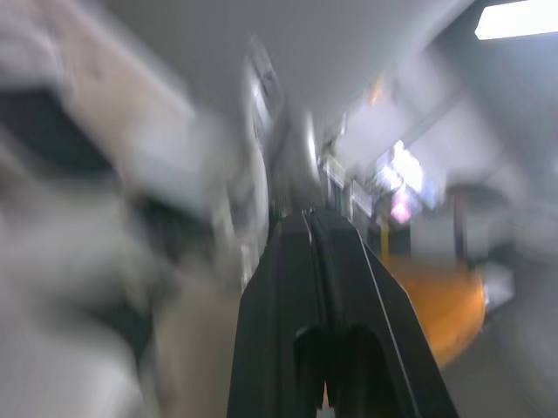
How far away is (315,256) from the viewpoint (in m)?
0.068

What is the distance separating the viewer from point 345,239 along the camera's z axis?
70 millimetres

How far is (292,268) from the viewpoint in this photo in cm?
6.4

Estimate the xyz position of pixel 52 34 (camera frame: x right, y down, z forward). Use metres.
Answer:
(-0.192, -0.145, 0.285)

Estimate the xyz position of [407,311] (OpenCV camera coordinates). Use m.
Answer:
(0.022, 0.018, 0.059)

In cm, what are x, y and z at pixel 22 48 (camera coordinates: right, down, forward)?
(-19.7, -12.0, 25.8)

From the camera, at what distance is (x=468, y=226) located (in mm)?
309

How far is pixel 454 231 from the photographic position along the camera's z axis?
1.029ft

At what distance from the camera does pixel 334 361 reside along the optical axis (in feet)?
0.201

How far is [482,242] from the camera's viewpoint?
1.005 ft

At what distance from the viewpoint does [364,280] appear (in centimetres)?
6.2

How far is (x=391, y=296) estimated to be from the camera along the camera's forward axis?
6.1 cm
